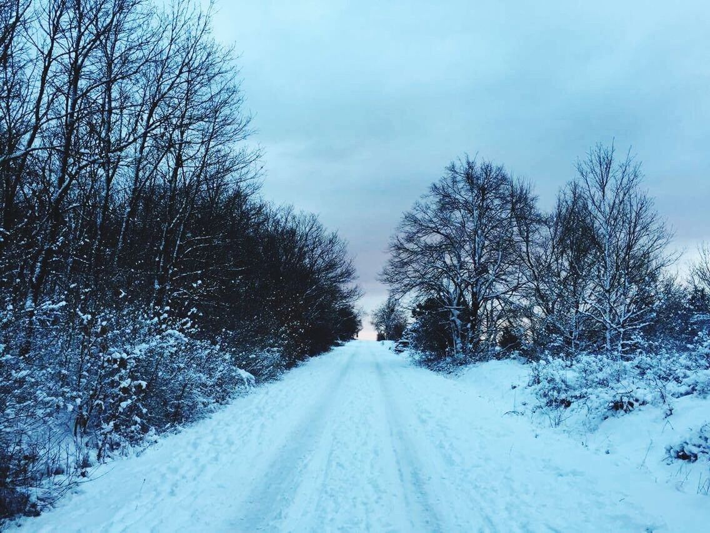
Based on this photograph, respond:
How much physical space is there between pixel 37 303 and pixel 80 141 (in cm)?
392

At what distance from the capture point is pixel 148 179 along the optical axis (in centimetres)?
1051

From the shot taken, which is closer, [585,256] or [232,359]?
[232,359]

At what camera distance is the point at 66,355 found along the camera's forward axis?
19.6 ft

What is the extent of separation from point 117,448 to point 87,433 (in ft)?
1.92

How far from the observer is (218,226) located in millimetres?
13562

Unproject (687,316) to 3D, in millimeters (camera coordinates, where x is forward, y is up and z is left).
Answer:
(16859, -2259, -15133)

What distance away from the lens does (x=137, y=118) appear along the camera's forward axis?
8.61 meters

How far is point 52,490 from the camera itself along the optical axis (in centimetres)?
436

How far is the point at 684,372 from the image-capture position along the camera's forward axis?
748 cm

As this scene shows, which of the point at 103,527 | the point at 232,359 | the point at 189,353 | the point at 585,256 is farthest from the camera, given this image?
the point at 585,256

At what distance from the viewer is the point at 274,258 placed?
2392cm

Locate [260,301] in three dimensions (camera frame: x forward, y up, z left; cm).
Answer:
(1766, -168, 448)

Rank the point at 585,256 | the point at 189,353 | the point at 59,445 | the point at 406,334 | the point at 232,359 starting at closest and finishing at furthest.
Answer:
the point at 59,445 → the point at 189,353 → the point at 232,359 → the point at 585,256 → the point at 406,334

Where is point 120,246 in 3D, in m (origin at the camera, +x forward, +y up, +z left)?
(9.77, 0.53, 6.16)

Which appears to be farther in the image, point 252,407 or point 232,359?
point 232,359

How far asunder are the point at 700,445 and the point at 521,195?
1713 cm

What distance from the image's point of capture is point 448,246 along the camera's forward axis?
70.8ft

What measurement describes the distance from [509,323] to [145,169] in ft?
58.9

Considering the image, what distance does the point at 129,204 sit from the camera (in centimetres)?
1082

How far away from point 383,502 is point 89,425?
16.5 ft

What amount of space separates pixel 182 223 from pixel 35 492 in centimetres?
833

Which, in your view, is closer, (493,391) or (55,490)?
(55,490)
